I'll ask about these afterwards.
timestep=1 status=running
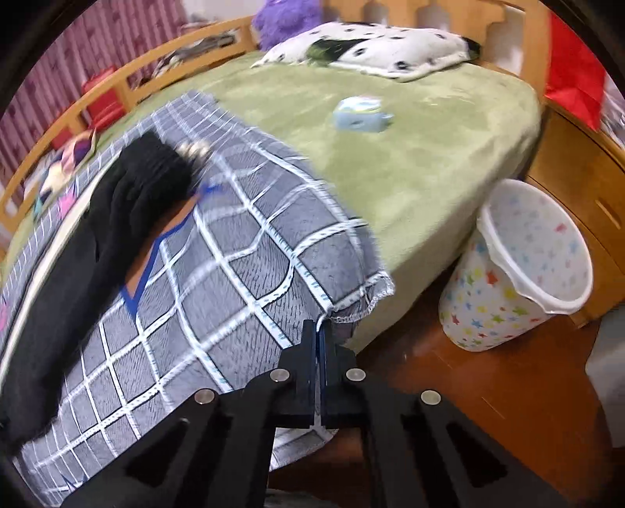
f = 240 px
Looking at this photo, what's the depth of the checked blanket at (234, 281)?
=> roughly 14.3 centimetres
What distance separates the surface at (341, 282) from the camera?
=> roughly 11.6 centimetres
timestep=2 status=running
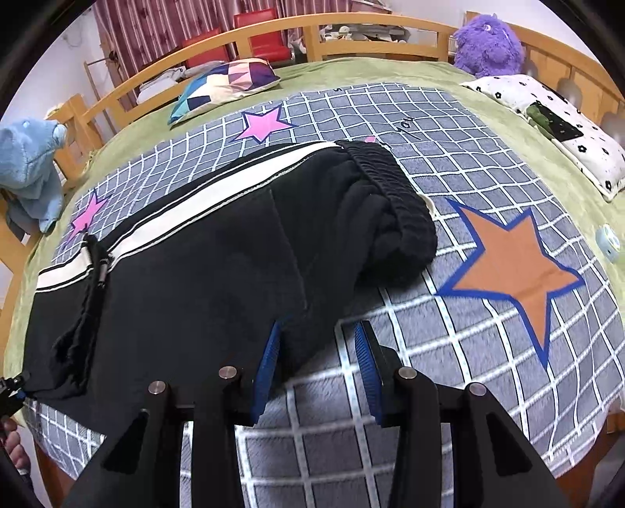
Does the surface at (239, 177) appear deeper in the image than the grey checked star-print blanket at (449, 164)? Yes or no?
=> no
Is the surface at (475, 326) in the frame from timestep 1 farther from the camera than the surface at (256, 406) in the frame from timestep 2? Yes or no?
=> yes
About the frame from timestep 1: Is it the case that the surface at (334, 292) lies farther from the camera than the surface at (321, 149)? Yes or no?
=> no
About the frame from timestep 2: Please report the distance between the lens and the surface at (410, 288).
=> roughly 18.6 centimetres
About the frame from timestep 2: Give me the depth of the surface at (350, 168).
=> roughly 18.4 centimetres
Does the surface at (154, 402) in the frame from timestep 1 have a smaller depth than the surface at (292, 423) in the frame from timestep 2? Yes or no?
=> yes
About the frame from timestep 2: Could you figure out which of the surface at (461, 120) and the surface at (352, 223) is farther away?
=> the surface at (461, 120)
